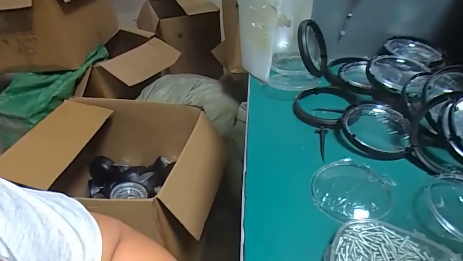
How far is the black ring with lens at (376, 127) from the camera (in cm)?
57.6
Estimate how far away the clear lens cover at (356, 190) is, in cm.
48.7
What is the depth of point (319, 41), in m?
0.758
